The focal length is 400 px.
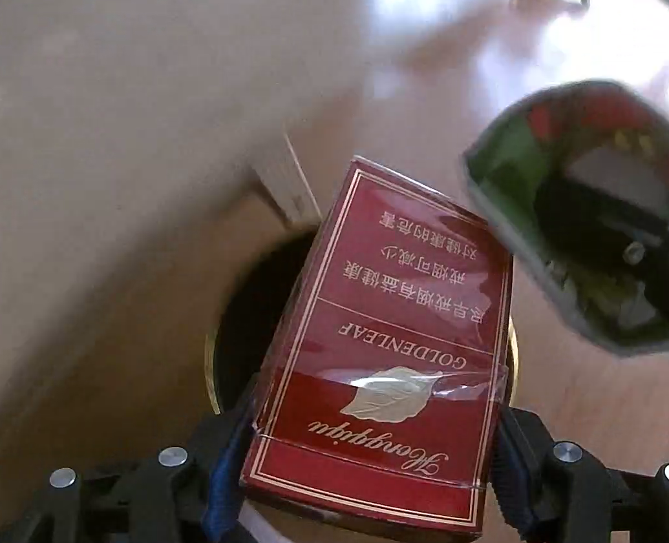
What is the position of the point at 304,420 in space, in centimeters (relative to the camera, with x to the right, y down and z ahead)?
(-0.7, 3.3, 8.4)

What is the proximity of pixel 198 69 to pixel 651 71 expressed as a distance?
1760 mm

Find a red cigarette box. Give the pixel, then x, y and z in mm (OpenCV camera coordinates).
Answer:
[384,350], at (12, 19, 92)

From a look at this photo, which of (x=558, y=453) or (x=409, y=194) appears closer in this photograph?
(x=558, y=453)

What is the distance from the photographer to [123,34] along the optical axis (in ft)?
0.482

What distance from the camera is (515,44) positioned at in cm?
94.3

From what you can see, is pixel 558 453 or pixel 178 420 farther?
pixel 178 420

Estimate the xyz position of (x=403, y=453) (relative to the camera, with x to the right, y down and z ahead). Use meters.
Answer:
(0.015, 0.041, 0.082)

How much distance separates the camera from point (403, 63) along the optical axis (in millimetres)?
832

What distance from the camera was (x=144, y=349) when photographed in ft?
1.648

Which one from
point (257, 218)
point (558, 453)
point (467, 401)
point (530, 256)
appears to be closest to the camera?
point (558, 453)

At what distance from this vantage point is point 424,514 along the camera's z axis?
0.075m

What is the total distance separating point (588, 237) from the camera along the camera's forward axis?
10.3cm

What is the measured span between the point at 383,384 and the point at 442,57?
38.96 inches

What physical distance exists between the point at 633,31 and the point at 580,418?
6.102ft

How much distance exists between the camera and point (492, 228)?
0.114m

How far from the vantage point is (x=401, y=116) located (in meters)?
0.756

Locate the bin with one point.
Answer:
(248, 323)

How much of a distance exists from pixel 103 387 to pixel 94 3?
0.481 meters
